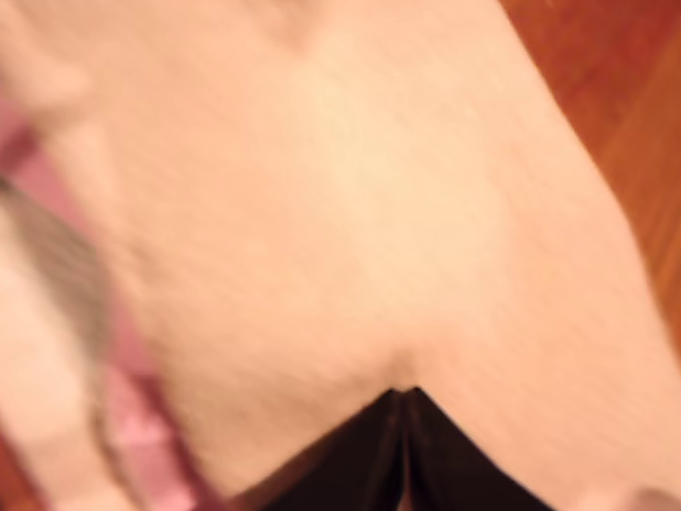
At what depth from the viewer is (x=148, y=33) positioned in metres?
0.12

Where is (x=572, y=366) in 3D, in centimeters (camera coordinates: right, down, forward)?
(5.4, 2.6, 14.7)

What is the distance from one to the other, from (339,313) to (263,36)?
0.06 metres

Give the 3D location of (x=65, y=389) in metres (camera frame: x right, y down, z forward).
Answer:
(-0.046, 0.023, 0.113)

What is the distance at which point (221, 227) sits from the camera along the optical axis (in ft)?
0.41

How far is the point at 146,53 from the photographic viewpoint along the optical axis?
0.407 ft

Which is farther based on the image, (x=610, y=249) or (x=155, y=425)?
(x=610, y=249)

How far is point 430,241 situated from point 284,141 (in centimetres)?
3.7

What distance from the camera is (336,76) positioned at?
0.14 metres

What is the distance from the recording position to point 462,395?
13.5cm

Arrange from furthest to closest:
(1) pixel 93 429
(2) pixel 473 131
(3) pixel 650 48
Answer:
(3) pixel 650 48
(2) pixel 473 131
(1) pixel 93 429

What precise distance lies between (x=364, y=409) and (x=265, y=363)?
0.071ft

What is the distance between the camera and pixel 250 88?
13.1 centimetres

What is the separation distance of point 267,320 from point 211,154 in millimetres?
33

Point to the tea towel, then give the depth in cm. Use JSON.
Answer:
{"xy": [343, 203], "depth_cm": 13.3}

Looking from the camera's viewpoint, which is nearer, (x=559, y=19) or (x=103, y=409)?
(x=103, y=409)

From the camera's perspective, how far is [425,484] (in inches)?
3.85

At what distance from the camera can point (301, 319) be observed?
125 mm
